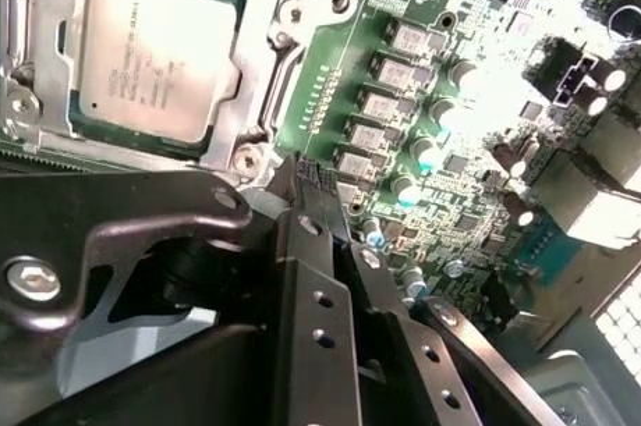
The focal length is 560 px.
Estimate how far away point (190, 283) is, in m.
0.118
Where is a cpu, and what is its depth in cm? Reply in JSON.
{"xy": [155, 49], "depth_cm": 15.5}
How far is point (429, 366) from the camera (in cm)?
9.9
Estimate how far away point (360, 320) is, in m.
0.116
